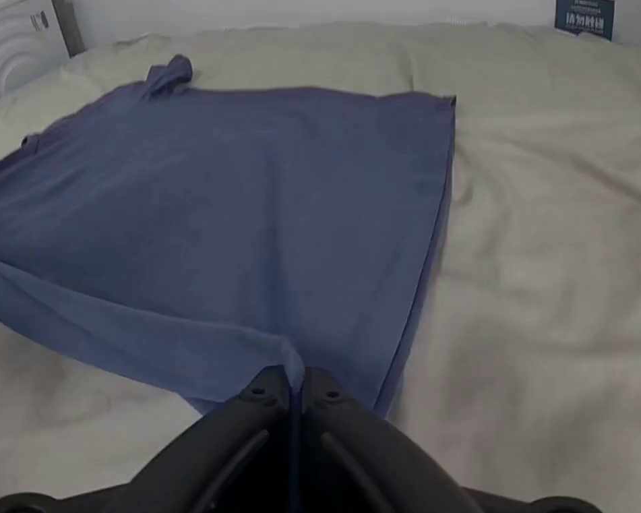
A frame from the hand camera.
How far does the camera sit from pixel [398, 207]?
About 0.291 metres from the camera.

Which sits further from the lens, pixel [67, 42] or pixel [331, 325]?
Looks like pixel [67, 42].

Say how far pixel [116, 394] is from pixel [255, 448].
approx 0.187 metres

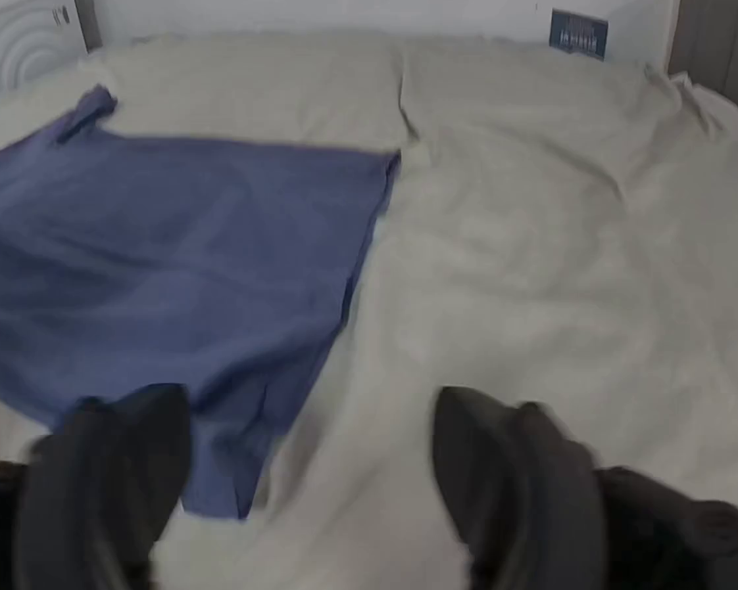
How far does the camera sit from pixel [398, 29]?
About 0.917 metres from the camera.

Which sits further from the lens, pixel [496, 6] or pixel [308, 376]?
Looks like pixel [496, 6].

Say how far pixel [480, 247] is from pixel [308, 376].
approx 0.156 metres

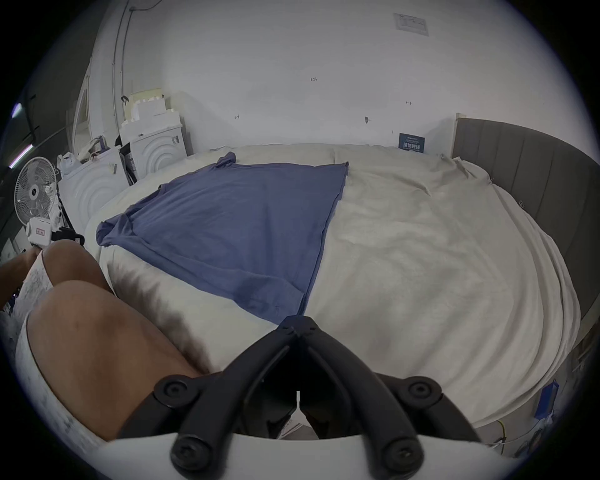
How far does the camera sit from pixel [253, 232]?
About 0.272 metres from the camera.

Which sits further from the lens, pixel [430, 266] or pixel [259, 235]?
Looks like pixel [259, 235].

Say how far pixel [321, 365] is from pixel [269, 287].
approx 0.130 metres

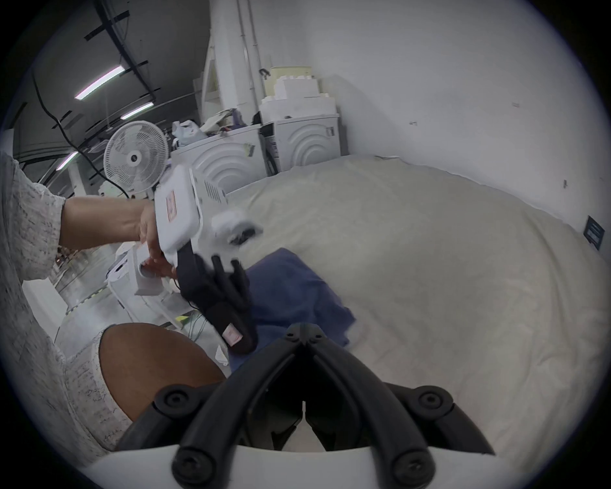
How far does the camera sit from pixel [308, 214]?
About 0.531 metres from the camera.

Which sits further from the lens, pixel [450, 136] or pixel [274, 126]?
Looks like pixel [274, 126].

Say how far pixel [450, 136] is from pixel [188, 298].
approx 1.249 metres

